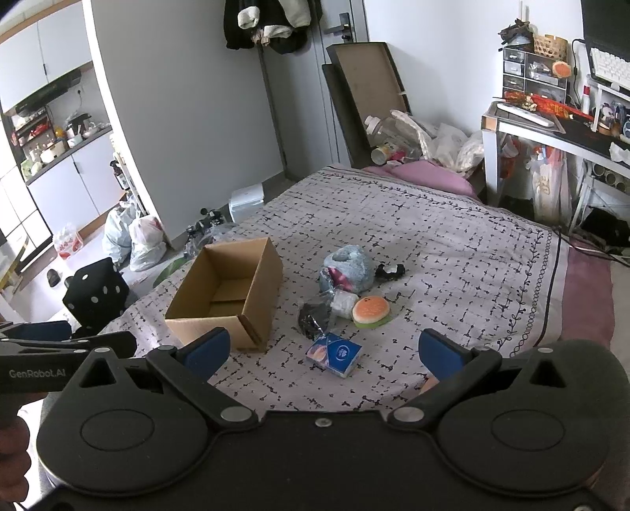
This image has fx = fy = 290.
> Depth to the surface at (229, 302), please.
a: 0.56m
b: 0.38m
a
> Report the depth value at the surface at (525, 147).
a: 0.14m
b: 0.80m
c: 0.25m
d: 0.45m
b
> Is the camera closer to the surface at (304, 298) than to the surface at (105, 151)?
a: Yes
b: No
a
> Estimate the real-world distance between the surface at (304, 298) and the surface at (525, 147).
a: 0.91m
b: 1.60m
a
> How far back from the lens is the surface at (195, 114)?
a: 0.42m
b: 1.33m
c: 0.75m
b
> What's the distance to the surface at (245, 180) from the camera position?
a: 1.75m
b: 3.34m
a
> Report the depth value at the surface at (163, 197).
a: 0.75m
b: 1.39m
c: 0.22m
d: 0.40m
b
